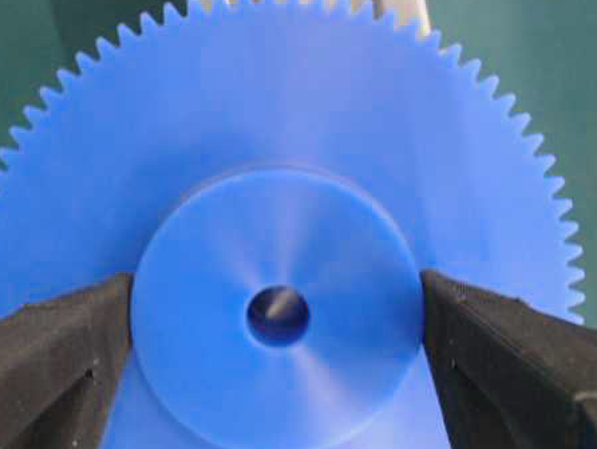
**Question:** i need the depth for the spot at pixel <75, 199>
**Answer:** 173 mm.

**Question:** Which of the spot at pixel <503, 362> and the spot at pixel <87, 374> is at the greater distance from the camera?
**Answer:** The spot at pixel <87, 374>.

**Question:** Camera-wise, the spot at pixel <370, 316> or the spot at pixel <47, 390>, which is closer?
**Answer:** The spot at pixel <47, 390>.

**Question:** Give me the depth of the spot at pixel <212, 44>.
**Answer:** 167 mm.

